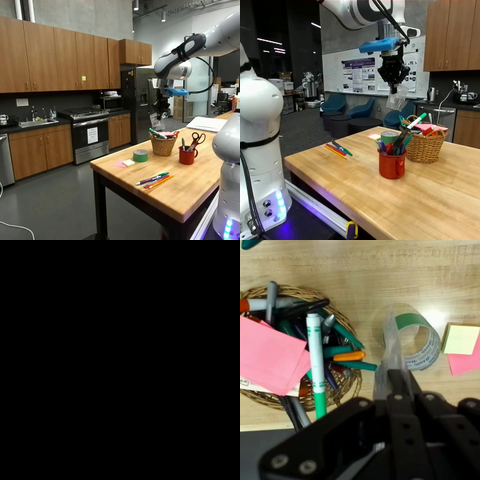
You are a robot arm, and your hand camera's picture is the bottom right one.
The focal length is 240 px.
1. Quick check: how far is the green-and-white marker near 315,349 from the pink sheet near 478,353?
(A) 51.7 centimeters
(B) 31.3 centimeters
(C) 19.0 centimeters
(B)
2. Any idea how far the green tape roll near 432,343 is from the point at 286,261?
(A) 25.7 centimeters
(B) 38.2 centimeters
(A)
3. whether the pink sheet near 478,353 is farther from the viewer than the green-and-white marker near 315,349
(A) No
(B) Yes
(B)
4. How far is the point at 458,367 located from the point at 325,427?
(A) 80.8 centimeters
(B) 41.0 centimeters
(B)
